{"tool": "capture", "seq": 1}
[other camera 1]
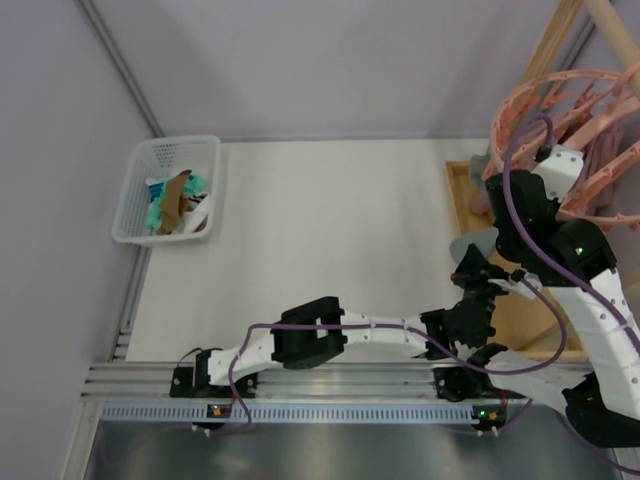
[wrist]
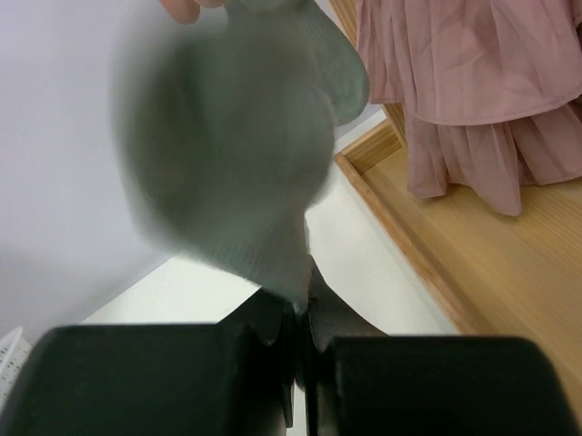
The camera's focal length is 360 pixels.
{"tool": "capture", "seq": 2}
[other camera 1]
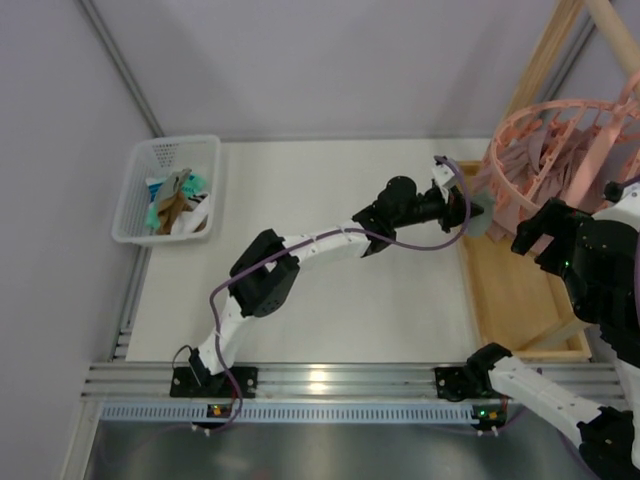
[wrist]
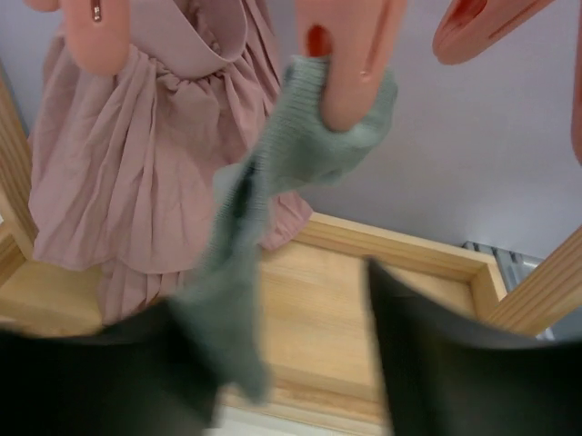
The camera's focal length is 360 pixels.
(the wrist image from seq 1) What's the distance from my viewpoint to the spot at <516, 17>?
0.236 m, roughly.
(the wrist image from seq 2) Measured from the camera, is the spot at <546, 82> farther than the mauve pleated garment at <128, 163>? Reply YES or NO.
YES.
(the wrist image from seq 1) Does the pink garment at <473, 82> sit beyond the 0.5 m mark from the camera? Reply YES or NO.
NO.
